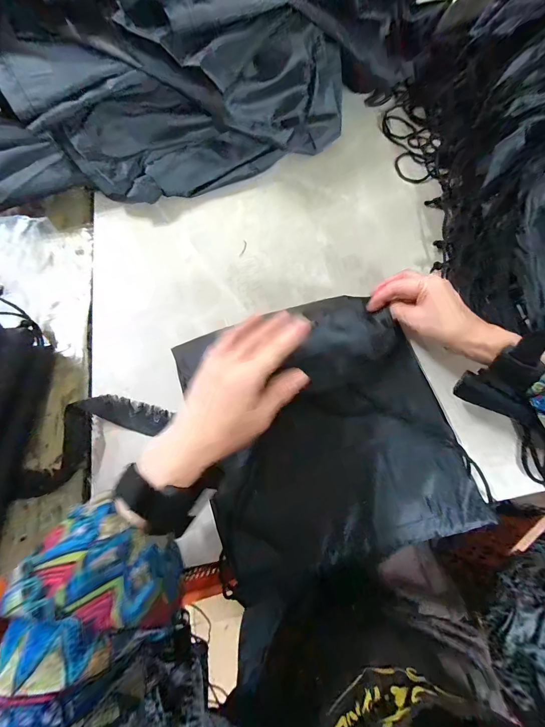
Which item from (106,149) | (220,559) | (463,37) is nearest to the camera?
(220,559)

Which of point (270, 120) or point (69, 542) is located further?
point (270, 120)

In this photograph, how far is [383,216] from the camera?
0.459 meters

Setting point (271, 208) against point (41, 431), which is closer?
point (41, 431)

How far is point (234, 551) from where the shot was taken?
318 mm

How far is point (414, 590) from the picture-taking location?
15.69 inches

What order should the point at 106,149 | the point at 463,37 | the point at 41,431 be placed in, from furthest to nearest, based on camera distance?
the point at 463,37
the point at 106,149
the point at 41,431

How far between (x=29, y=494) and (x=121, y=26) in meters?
0.581

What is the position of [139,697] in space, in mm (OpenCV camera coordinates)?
(-95, 236, 212)

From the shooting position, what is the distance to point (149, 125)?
416 mm

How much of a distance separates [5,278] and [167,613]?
0.485 m

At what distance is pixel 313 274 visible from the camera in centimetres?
42.6

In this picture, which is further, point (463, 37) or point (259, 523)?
point (463, 37)

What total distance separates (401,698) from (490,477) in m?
0.242

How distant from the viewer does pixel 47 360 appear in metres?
0.382

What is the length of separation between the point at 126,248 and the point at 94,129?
153 millimetres

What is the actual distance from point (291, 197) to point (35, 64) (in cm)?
37.2

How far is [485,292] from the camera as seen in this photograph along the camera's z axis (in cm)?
41.5

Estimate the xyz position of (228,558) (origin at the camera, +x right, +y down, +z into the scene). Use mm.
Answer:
(-46, 204, 314)

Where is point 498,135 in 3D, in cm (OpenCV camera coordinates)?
(32.4, -32.7, 43.0)

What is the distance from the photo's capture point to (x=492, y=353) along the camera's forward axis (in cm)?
29.0

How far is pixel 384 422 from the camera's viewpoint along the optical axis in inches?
13.64

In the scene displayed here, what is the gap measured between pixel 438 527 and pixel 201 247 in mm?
454
